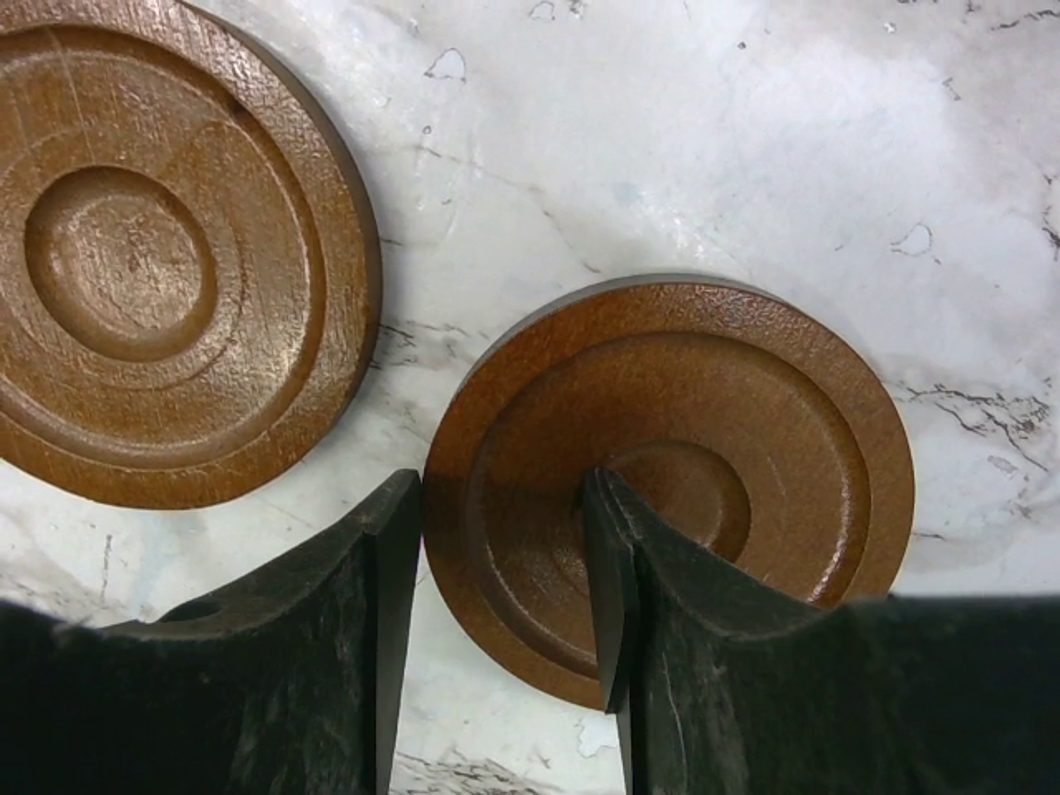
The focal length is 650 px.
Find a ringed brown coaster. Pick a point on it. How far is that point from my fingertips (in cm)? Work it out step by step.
Where the fingertips would meet: at (503, 480), depth ≈ 14.9 cm
Ringed brown coaster: at (701, 388), depth ≈ 13.9 cm
Forward = object depth - fingertip depth = 13.9 - 14.9 = -1.0 cm
Right of the fingertips ≈ 4.3 cm
Down from the fingertips ≈ -2.1 cm
Straight-line distance = sqrt(forward^2 + right^2 + down^2) = sqrt((-1.0)^2 + 4.3^2 + (-2.1)^2) = 4.9 cm
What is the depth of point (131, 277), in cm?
14.1
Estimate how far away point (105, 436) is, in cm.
14.8
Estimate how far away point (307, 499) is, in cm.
16.1
